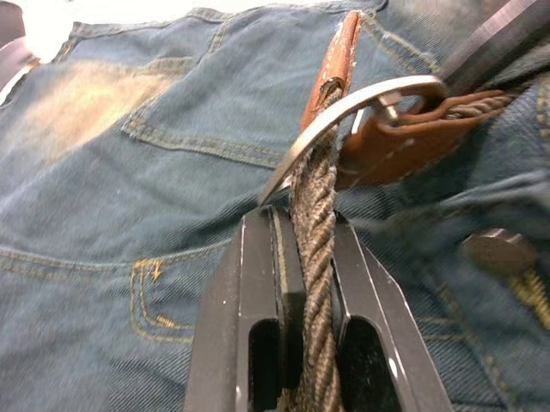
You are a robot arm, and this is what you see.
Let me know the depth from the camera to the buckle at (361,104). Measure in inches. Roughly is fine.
3 inches
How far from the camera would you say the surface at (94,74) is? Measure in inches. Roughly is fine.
12 inches
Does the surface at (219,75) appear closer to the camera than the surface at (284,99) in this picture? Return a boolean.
False
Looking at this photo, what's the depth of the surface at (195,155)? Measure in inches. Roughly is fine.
8 inches
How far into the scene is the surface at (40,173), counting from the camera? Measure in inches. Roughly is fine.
10 inches
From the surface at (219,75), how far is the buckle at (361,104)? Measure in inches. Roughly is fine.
7 inches
